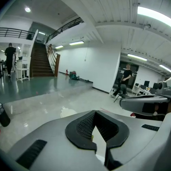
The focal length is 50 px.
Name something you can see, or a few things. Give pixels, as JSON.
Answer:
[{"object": "bin", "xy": [2, 116]}]

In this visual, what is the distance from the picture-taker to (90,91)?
8.114 ft

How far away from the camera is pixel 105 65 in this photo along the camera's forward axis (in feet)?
8.12

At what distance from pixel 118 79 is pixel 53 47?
6557 mm

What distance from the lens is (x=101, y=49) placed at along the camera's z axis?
2.45m

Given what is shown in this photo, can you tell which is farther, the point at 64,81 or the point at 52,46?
the point at 52,46

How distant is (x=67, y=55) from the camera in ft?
12.89

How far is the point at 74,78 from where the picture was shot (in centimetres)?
303.2

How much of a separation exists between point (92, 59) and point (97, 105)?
8.154 feet

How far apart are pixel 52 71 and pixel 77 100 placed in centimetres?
249.7

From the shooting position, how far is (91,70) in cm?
295.7

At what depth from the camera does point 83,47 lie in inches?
120.61

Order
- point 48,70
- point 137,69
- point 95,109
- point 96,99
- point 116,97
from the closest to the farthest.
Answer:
1. point 95,109
2. point 96,99
3. point 116,97
4. point 48,70
5. point 137,69

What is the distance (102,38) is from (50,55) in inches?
142.15

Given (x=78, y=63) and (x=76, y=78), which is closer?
(x=76, y=78)

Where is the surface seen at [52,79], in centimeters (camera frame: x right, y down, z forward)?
(-146.3, -25.6, 221.2)

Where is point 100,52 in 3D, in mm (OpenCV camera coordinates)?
(774, -1810, 2525)

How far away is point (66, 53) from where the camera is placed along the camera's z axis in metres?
4.04
